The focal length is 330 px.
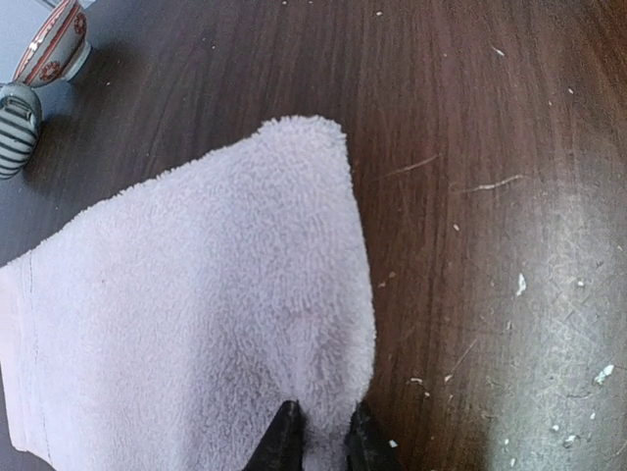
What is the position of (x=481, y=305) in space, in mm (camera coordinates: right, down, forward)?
(48, 18, 89)

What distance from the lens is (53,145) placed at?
0.744ft

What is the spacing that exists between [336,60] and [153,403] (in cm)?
16.0

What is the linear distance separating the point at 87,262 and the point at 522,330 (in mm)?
185

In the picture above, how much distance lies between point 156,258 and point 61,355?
9.9cm

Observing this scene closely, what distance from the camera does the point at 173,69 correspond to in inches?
6.73

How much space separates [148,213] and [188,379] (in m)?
0.070

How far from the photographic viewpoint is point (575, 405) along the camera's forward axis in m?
0.071

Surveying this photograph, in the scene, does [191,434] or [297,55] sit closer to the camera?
[191,434]

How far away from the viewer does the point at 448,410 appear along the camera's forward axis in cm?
8.6

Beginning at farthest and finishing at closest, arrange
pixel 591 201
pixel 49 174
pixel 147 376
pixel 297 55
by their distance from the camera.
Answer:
pixel 49 174 > pixel 297 55 > pixel 147 376 > pixel 591 201

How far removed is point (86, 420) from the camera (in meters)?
0.126

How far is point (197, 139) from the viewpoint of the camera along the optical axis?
0.477ft

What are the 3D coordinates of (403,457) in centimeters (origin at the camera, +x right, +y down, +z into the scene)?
(2.5, 6.6, 8.7)

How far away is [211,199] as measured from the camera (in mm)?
116

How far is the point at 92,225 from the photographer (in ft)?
0.457

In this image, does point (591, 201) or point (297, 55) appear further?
point (297, 55)

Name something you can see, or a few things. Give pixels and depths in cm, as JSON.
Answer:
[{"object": "pink towel", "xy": [196, 294], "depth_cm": 11.0}]
